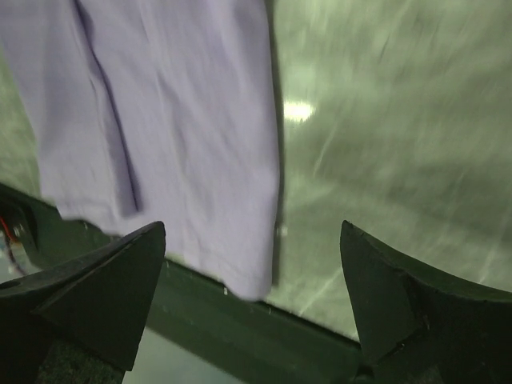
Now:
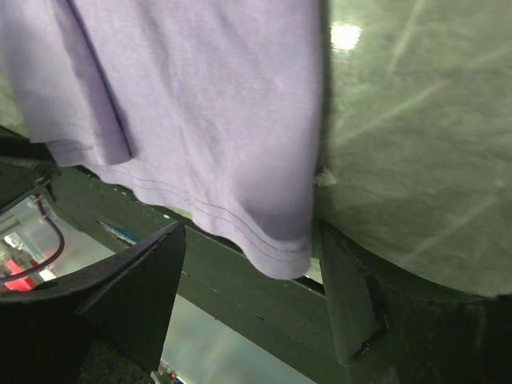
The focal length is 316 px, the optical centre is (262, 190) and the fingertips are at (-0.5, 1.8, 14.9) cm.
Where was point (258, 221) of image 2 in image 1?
[236, 259]
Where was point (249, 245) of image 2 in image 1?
[228, 276]
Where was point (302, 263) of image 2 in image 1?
[265, 287]
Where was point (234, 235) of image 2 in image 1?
[217, 269]
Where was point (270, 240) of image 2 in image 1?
[244, 272]
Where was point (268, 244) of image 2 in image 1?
[242, 275]
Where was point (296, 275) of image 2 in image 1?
[260, 295]
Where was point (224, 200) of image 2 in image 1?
[212, 246]
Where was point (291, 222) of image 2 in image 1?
[259, 259]
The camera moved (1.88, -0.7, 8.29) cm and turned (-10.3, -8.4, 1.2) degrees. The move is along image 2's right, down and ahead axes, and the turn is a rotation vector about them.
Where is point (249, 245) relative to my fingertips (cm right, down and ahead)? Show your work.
In image 1: (228, 276)
Lens distortion: small
Without the rotation = (228, 276) rotated by (10.3, 8.4, -1.2) degrees = (276, 217)
Disparity in y = 217 − 245 = -28 px
Pixels from centre = 217 − 190 = 27 px
Depth = (focal length × move down − pixels from centre × move ahead) / disparity = (316 × (-0.7) − 27 × 8.29) / (-28) = (-221.2 − 223.83) / (-28) = -445.03 / (-28) = 15.9 cm
Right of the camera = (x − centre x) × depth / focal length = (249 − 262) × 15.9 / 316 = -0.7 cm
Down from the camera = (y − centre y) × depth / focal length = (245 − 190) × 15.9 / 316 = 2.8 cm
From the fingertips = (right, down, depth) − fingertips = (-0.7, 2.8, 15.9) − (-0.5, 1.8, 14.9) = (-0.2, 1.0, 1.0) cm
If I closed now, would that point be between the fingertips? maybe
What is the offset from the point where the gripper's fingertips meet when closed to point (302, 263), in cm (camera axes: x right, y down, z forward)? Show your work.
In image 1: (265, 287)
Lens distortion: small
Without the rotation = (265, 287) rotated by (10.3, 8.4, -1.2) degrees = (312, 228)
Disparity in y = 228 − 263 = -35 px
Pixels from centre = 228 − 190 = 38 px
Depth = (focal length × move down − pixels from centre × move ahead) / disparity = (316 × (-0.7) − 38 × 8.29) / (-35) = (-221.2 − 315.02) / (-35) = -536.22 / (-35) = 15.3 cm
Right of the camera = (x − centre x) × depth / focal length = (302 − 262) × 15.3 / 316 = 1.9 cm
Down from the camera = (y − centre y) × depth / focal length = (263 − 190) × 15.3 / 316 = 3.5 cm
From the fingertips = (right, down, depth) − fingertips = (1.9, 3.5, 15.3) − (-0.5, 1.8, 14.9) = (2.4, 1.7, 0.4) cm
If I closed now, would that point be between the fingertips? maybe
